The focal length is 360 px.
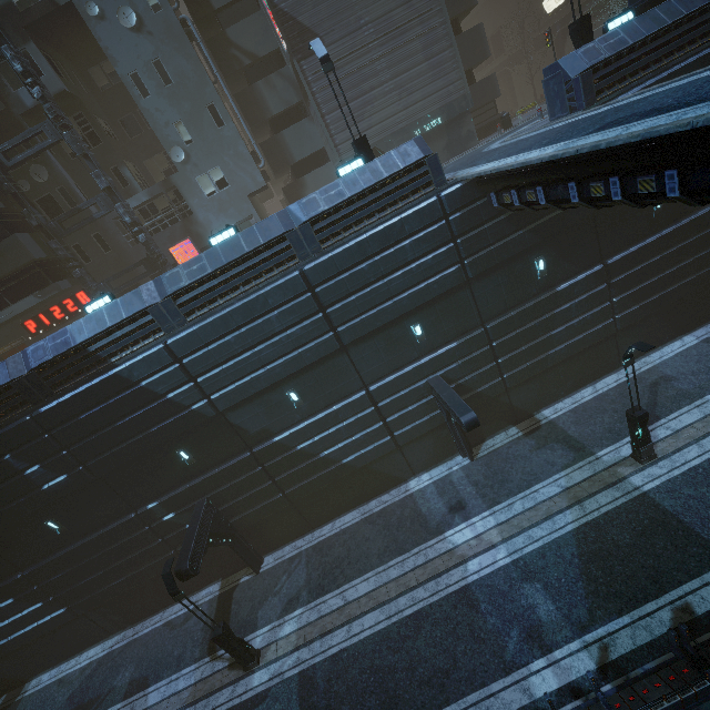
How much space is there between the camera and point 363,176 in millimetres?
13555

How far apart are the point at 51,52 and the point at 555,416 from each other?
115 feet

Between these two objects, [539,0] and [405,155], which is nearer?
[405,155]

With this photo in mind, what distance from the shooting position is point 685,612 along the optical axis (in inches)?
389

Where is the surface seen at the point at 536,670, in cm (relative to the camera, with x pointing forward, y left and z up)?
(1027, -525, -913)

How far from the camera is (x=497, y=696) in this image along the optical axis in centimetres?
1020

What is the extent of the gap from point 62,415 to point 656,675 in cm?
2056

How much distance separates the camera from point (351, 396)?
52.9 ft

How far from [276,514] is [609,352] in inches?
731

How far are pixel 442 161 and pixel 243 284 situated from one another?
17370mm

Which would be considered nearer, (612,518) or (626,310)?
(612,518)

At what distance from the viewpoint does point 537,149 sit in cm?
1075

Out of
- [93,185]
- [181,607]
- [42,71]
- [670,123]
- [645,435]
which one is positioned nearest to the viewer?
[670,123]

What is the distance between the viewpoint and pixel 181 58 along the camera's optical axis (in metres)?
20.5

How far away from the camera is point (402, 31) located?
20.6m

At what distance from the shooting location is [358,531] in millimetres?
17125

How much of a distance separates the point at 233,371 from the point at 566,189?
1294cm

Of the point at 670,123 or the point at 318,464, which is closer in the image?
the point at 670,123

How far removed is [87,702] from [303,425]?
52.2 feet

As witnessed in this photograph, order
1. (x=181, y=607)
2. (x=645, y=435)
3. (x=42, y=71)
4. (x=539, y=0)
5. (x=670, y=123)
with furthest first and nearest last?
(x=539, y=0), (x=42, y=71), (x=181, y=607), (x=645, y=435), (x=670, y=123)

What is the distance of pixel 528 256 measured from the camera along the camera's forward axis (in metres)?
15.2

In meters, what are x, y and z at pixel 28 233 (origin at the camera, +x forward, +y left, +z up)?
(20.59, 18.95, 7.05)

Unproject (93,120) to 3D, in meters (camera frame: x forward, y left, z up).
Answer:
(21.98, 16.18, 14.53)
